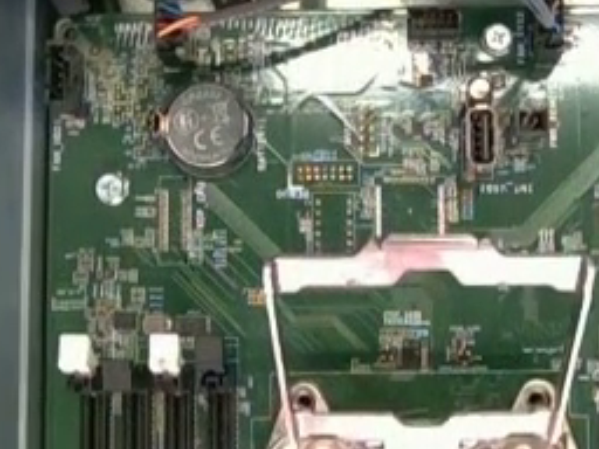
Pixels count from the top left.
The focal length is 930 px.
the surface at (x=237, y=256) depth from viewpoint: 226 mm.
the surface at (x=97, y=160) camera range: 233 mm.
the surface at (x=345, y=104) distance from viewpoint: 229 mm.
